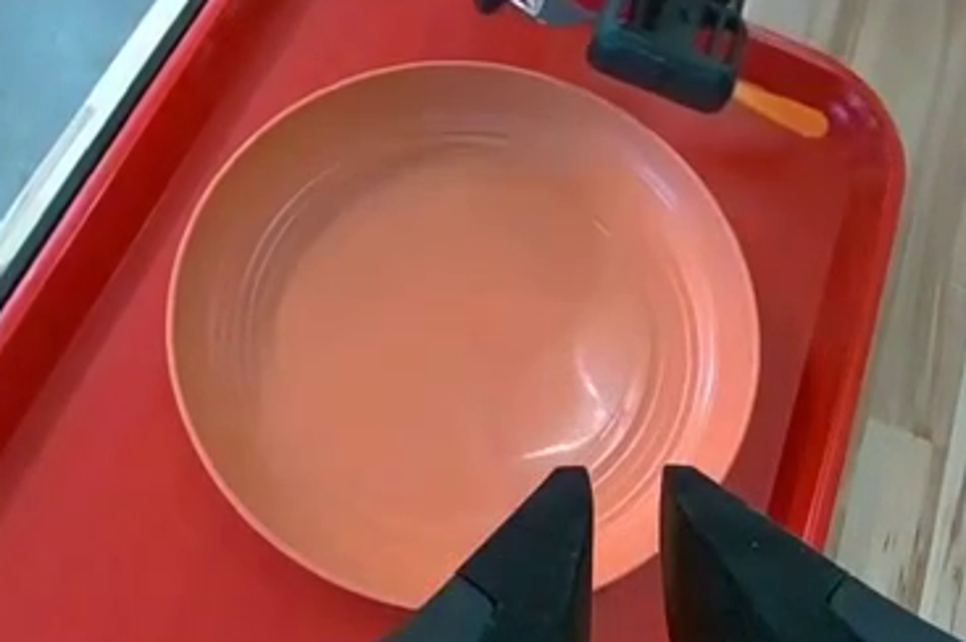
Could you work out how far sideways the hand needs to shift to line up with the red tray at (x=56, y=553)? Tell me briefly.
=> Best guess: 21.0 centimetres left.
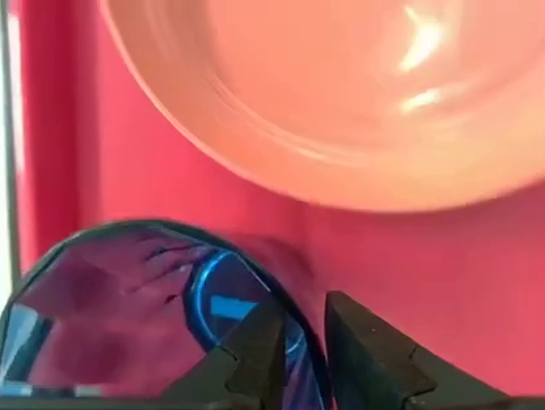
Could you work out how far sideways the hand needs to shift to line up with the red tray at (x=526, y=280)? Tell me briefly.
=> Best guess: 10.6 centimetres right.
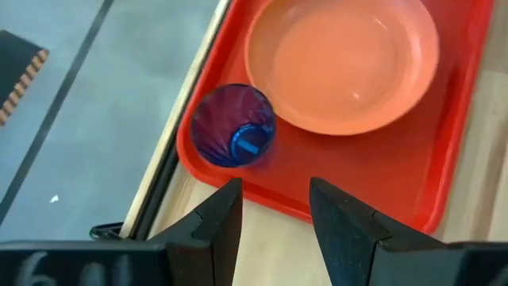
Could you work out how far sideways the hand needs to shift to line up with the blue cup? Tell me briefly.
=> Best guess: 4.1 centimetres left.
